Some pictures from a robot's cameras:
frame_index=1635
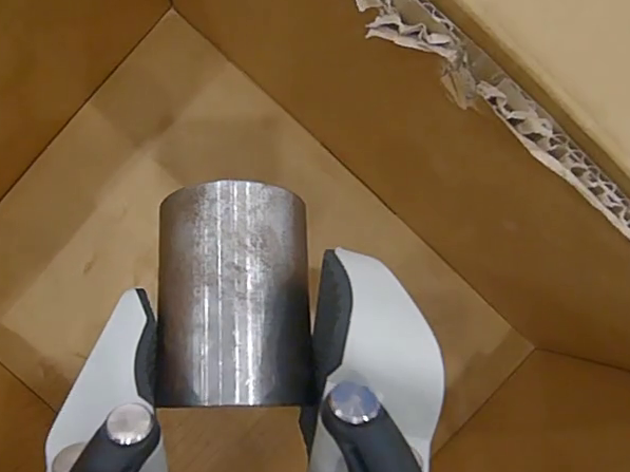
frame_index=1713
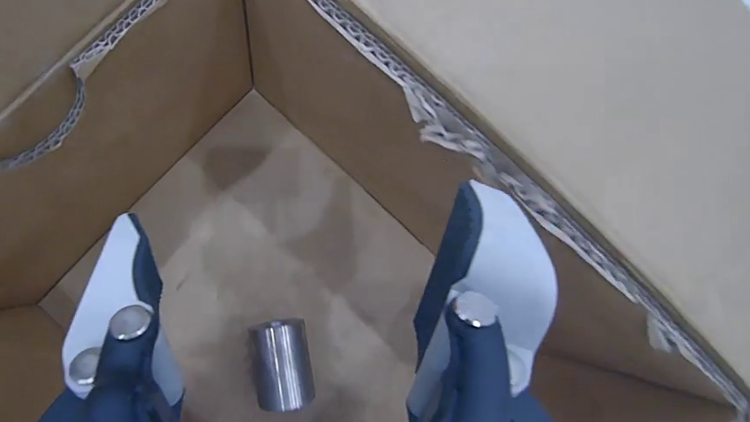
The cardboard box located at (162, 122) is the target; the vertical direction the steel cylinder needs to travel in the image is up.
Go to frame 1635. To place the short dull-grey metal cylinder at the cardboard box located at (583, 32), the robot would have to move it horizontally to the right in the image.
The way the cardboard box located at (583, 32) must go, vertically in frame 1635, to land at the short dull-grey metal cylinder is down.
